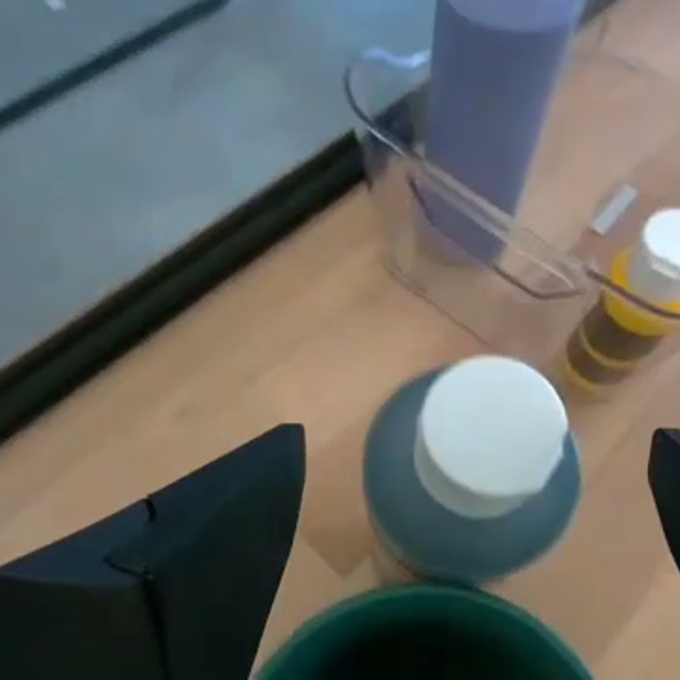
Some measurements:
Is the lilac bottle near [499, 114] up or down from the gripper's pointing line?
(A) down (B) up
B
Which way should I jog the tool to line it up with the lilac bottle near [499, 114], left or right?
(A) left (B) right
B
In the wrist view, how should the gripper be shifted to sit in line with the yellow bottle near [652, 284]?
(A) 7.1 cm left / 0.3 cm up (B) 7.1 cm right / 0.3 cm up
B
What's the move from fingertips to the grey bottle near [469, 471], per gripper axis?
0.1 cm left / 0.3 cm down / 0.2 cm back
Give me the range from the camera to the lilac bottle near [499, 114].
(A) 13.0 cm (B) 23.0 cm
B
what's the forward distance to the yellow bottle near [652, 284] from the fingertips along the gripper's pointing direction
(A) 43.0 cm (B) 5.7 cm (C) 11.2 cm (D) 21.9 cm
C
